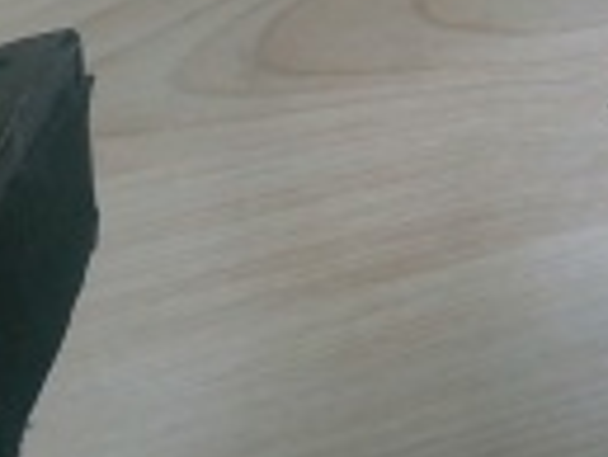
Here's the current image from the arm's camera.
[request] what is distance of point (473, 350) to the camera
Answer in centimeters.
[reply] Around 19.4 centimeters
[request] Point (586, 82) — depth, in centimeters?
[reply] Around 18.3 centimeters
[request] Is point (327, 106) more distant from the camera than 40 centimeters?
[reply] No
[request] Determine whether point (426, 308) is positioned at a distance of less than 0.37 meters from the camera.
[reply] Yes
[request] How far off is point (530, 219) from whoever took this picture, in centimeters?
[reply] Around 18.8 centimeters
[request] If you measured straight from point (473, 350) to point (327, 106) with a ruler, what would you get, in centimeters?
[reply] Around 5.3 centimeters
